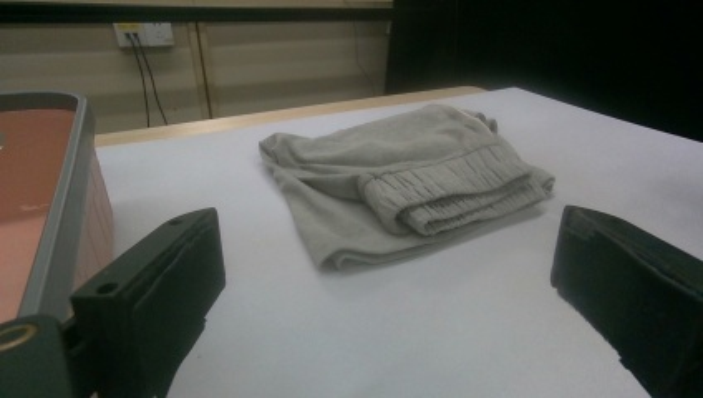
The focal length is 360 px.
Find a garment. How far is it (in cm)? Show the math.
Pixel: (398, 176)
Endpoints: (288, 205), (524, 161)
Apparent span = sqrt((524 - 288)^2 + (205 - 161)^2) = 240 px
Actual span ≈ 20.0 cm
Depth = focal length * actual span / apparent span = 360 * 20.0 / 240 = 30.0 cm
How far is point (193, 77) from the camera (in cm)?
137.5
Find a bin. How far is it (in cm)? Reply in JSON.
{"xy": [72, 184], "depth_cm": 14.4}
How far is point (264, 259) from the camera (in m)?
0.24
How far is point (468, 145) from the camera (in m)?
0.32
